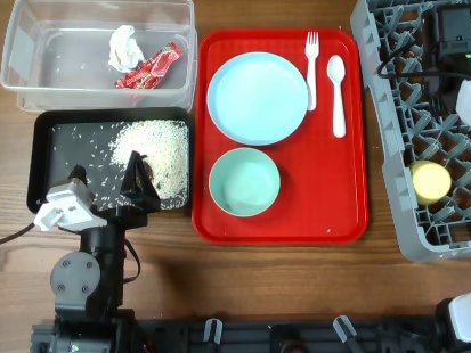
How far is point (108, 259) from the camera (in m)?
0.669
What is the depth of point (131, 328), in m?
0.695
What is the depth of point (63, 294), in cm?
57.9
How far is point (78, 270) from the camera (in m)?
0.590
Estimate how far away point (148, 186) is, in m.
0.727
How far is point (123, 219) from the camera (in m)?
0.688
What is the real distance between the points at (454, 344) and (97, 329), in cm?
45.5
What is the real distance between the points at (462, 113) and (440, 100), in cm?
9.3
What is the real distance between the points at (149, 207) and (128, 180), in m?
0.054
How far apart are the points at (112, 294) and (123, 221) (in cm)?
9.6
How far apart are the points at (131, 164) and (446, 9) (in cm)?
45.9
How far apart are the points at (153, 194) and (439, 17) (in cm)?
44.7
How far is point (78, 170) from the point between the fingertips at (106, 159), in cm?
4.8
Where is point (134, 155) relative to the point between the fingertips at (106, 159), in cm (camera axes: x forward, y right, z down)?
-2.7, 4.6, -0.7
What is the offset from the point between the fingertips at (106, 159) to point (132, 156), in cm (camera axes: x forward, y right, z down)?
-2.9, 4.5, -0.5
